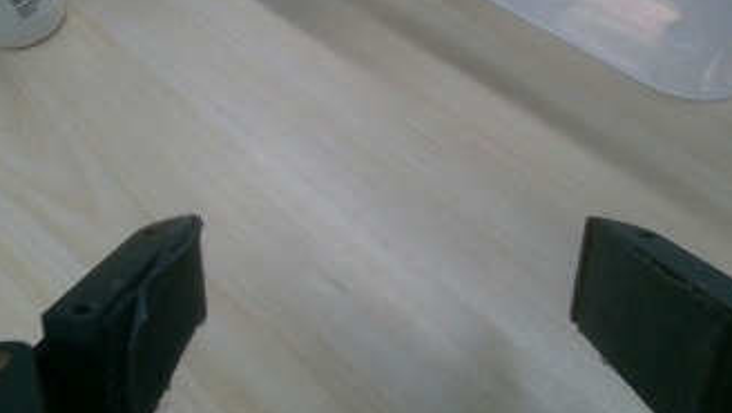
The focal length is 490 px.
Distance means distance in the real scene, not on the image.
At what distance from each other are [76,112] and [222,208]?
0.219 feet

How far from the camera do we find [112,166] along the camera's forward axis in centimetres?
15.5

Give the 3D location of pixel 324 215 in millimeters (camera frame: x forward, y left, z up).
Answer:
(148, 13, -3)

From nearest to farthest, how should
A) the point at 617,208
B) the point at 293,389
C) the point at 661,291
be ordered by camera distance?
the point at 661,291
the point at 293,389
the point at 617,208

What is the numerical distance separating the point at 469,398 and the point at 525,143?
0.082m

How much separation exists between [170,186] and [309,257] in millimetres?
51

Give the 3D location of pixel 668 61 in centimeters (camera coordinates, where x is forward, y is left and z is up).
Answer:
(17.6, -10.7, 5.1)

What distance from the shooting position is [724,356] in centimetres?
6.6

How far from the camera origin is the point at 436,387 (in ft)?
0.422

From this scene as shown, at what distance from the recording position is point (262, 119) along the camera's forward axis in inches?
6.41

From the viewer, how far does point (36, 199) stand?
0.149 meters

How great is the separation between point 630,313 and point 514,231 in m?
0.066

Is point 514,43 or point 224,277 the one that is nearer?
point 224,277

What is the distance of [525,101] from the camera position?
0.168 m

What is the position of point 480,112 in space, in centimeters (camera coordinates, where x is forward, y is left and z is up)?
(16.5, -3.8, 3.2)

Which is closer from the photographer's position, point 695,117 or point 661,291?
point 661,291

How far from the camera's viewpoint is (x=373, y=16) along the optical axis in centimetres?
18.3

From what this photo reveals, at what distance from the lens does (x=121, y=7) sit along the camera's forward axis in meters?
0.184

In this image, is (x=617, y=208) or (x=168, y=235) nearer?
(x=168, y=235)

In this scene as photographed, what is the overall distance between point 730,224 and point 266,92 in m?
0.152

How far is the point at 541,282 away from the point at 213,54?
0.135m

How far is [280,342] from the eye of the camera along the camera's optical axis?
13.2 cm

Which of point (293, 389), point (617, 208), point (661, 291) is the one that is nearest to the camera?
point (661, 291)
